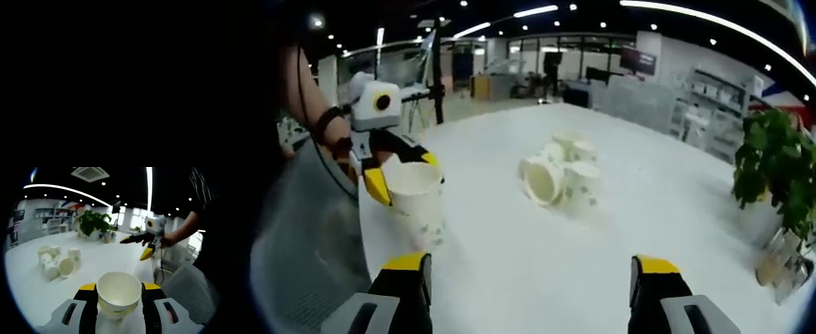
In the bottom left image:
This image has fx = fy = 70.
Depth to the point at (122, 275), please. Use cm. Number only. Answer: 13
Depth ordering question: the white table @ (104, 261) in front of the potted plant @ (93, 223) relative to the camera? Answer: Yep.
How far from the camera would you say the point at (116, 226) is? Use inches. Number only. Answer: 87
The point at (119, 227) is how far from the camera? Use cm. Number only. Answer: 526
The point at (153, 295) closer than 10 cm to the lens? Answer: Yep.
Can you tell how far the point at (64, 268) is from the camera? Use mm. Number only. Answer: 200
